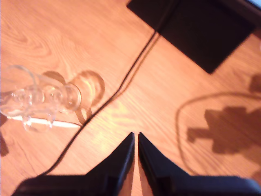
dist the surface at 171,149 to the pen seen at 55,121, in millimetres?
208 mm
Of the pen seen at 55,121 and the surface at 182,114, which one is farther from the camera?
the pen seen at 55,121
depth of the surface at 58,161 relative to the surface at 240,114, how much more
I need it in millimetres.
61 mm
